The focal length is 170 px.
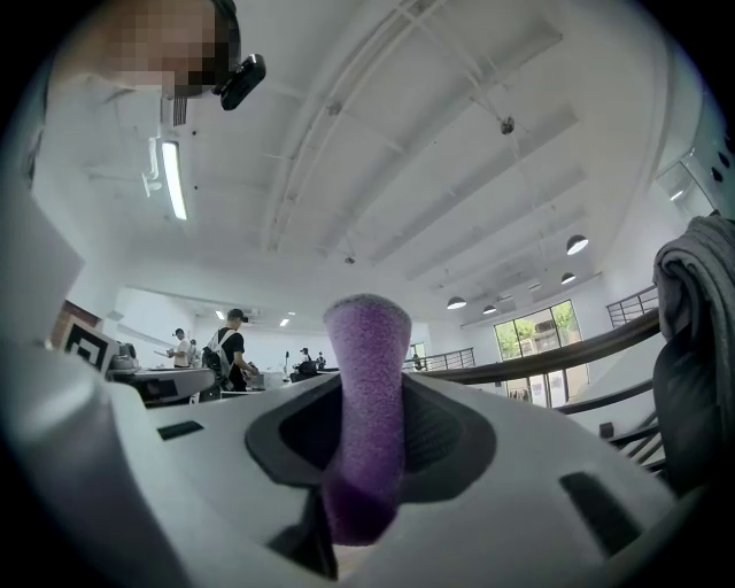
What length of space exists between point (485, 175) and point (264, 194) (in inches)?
140.03

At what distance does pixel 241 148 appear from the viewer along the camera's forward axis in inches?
58.47

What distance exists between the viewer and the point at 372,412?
0.251 ft

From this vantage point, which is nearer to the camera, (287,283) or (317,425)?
(317,425)

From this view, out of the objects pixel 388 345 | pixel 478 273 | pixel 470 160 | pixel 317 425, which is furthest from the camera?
pixel 478 273

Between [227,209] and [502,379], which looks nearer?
[502,379]

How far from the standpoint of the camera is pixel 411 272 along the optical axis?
195.37 inches

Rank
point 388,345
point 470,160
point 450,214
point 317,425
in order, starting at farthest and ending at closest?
point 450,214
point 470,160
point 388,345
point 317,425

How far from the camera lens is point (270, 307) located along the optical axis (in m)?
3.357

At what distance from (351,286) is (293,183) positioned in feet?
9.253

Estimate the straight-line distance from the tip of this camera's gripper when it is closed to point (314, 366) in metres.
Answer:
2.026

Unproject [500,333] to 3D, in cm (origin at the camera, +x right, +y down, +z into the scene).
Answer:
(448.1, 159.7, 504.8)

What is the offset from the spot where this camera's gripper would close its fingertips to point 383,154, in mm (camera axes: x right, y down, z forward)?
(174, -1909, 1934)

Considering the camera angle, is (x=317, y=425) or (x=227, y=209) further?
(x=227, y=209)

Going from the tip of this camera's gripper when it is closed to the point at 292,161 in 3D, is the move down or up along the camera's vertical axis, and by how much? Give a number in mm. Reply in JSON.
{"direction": "up", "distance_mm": 1648}

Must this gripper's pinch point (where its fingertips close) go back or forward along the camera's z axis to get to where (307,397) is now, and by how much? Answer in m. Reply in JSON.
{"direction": "back", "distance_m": 0.038}

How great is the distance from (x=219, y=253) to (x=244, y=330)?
260.9cm

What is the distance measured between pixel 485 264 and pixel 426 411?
529.4cm

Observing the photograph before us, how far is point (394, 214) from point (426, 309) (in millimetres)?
3628

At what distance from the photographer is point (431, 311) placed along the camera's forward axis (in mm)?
5741

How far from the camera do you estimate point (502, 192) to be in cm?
246.6

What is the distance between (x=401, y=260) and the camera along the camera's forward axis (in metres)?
4.441

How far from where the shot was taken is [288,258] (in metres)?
3.660

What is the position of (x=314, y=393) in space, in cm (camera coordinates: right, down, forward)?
(-2.7, 5.1, 7.3)

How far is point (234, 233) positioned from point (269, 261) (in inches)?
36.23

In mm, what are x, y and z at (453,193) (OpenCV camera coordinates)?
(1467, -1687, 2684)

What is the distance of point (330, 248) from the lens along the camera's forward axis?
3.689 metres
